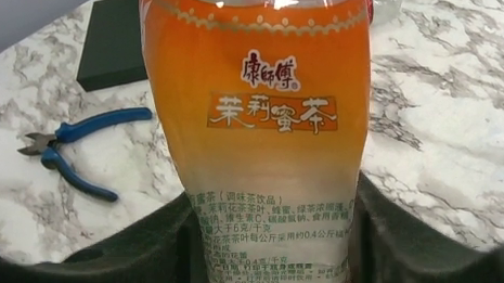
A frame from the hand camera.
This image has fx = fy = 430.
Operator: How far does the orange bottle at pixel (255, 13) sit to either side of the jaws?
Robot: left by 0.4 cm
